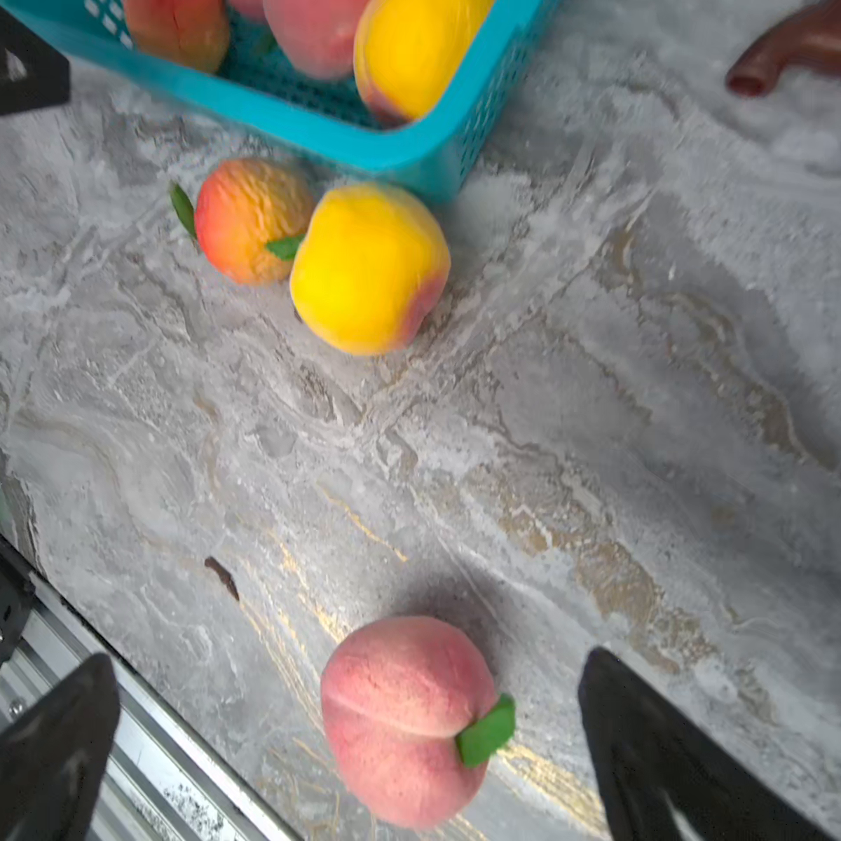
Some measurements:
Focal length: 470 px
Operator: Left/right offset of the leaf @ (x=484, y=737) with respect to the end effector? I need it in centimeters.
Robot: Should be 4.6 cm to the right.
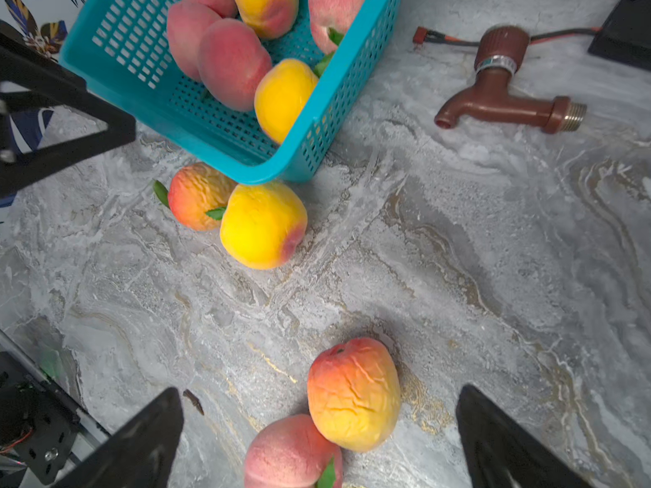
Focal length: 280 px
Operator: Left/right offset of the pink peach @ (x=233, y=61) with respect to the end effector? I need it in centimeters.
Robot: Should be 9.1 cm to the left.
